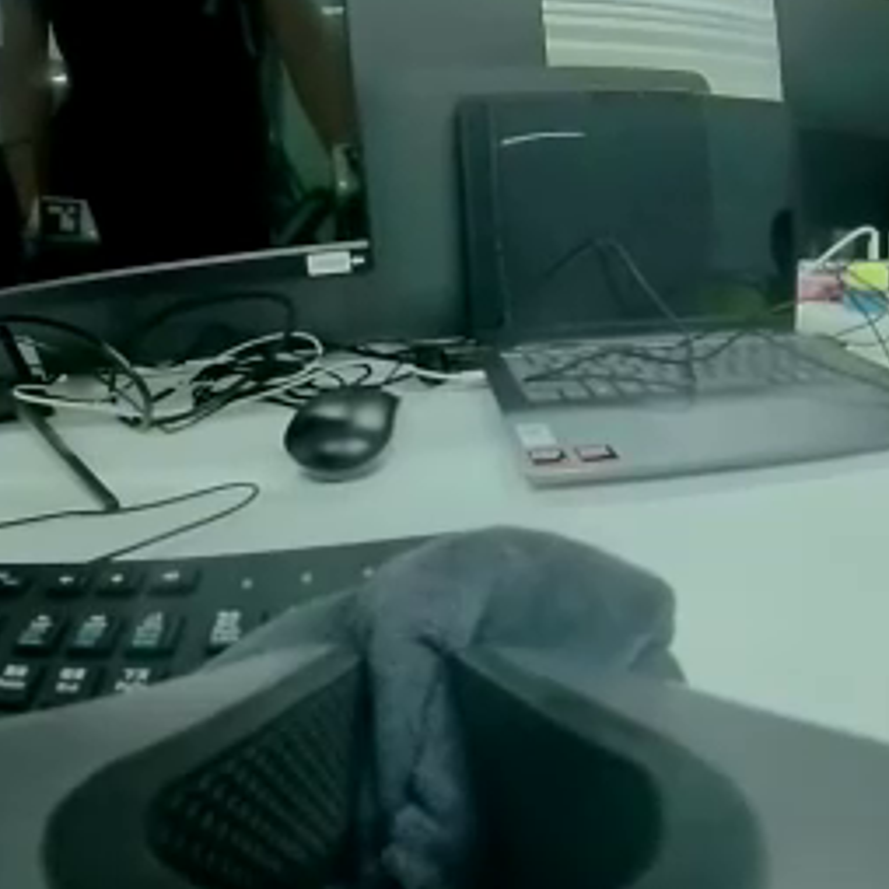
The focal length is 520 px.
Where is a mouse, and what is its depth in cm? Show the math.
Location: (337, 428)
Endpoints: (285, 432), (393, 432)
Size in the image = 393 − 285 = 108 px
Physical size ≈ 5.9 cm
Distance = focal length × physical size / size in the image = 520 × 5.9 / 108 = 28.4 cm
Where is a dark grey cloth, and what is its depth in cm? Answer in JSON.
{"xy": [467, 638], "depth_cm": 10.5}
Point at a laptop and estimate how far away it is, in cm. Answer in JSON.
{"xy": [691, 393], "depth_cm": 32.1}
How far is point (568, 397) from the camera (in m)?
0.33
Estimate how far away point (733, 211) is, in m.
0.43
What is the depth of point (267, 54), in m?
0.24
